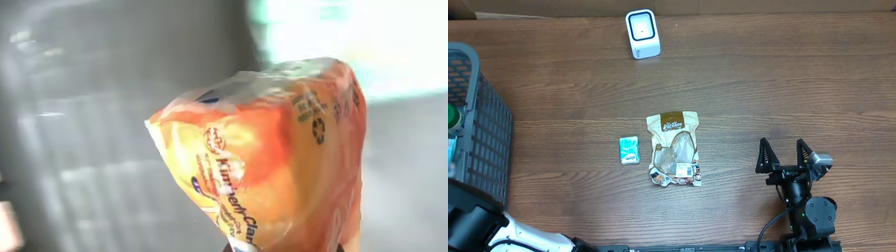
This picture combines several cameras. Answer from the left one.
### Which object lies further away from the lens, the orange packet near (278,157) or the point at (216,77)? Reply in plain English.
As for the orange packet near (278,157) and the point at (216,77), the farther away is the point at (216,77).

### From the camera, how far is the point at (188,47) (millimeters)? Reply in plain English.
The camera sees the point at (188,47) at a depth of 171 millimeters.

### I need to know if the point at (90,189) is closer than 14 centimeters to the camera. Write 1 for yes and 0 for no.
0

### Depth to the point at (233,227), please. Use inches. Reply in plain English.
The distance from the camera to the point at (233,227) is 2.6 inches.

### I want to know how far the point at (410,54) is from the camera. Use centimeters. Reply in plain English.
In camera coordinates, the point at (410,54) has a depth of 12.6 centimeters.

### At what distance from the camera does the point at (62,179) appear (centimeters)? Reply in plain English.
The estimated depth of the point at (62,179) from the camera is 20.1 centimeters.

